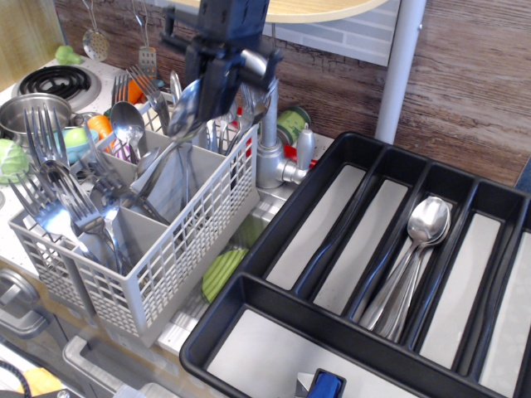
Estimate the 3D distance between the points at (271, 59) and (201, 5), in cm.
6.2
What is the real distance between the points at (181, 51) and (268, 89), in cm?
7.8
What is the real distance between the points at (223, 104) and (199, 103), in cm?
1.9
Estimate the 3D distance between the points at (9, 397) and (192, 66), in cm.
23.6
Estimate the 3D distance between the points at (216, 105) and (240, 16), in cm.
6.4
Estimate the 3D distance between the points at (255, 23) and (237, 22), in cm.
2.3
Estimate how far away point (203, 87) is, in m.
0.380
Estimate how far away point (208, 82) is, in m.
0.359
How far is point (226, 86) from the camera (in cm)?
35.8
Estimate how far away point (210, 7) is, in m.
0.340
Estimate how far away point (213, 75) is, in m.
0.354
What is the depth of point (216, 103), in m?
0.364
